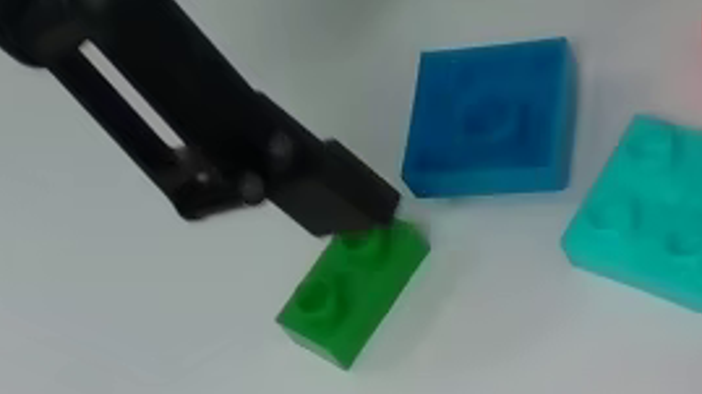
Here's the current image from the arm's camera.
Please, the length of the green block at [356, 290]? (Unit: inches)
1.3 inches
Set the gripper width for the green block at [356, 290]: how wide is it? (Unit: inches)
0.7 inches
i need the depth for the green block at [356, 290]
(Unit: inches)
12.4 inches
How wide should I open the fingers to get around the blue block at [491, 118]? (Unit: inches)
1.3 inches
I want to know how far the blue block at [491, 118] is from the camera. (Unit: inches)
12.7 inches
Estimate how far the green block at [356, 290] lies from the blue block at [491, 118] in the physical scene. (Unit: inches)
1.8 inches
